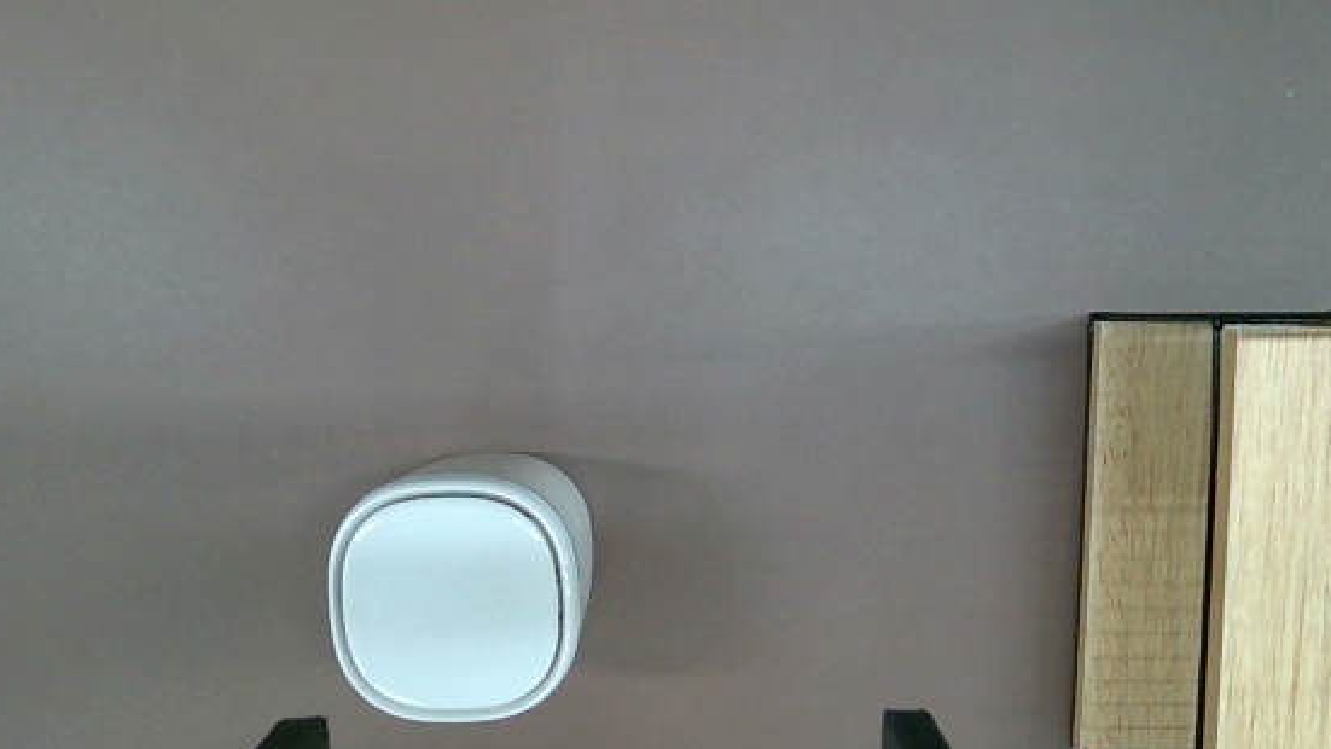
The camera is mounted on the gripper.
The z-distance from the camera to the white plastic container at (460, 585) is 48.6 centimetres.
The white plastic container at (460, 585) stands 13.7 centimetres high.
